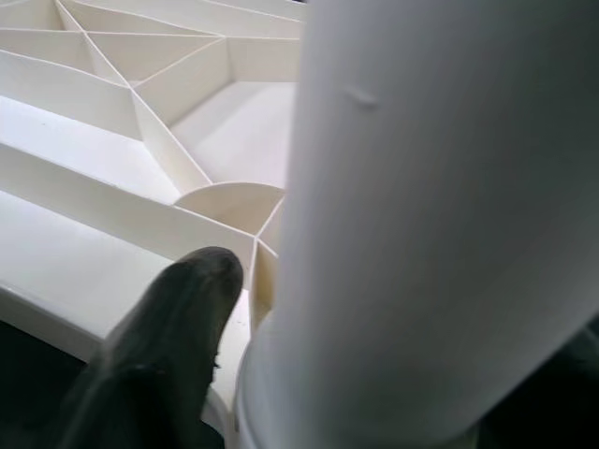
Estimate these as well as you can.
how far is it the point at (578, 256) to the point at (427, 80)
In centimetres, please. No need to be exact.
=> The distance is about 4cm.
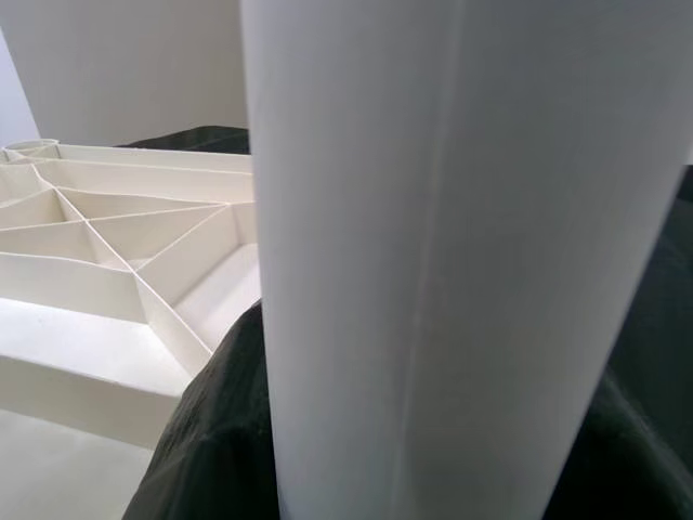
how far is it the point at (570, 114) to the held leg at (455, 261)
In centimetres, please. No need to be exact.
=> The distance is about 2cm.
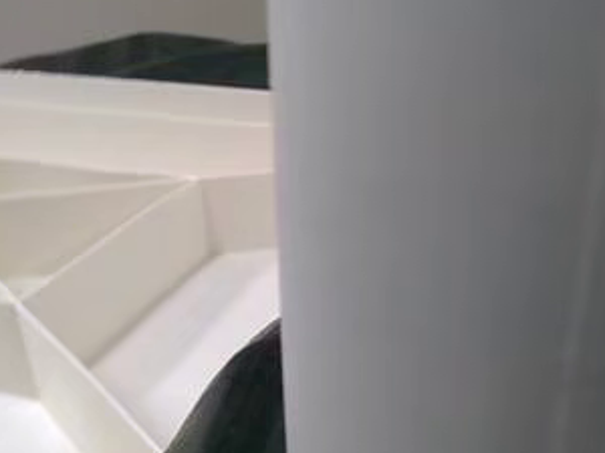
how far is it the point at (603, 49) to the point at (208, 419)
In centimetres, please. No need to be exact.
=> The distance is about 4cm.
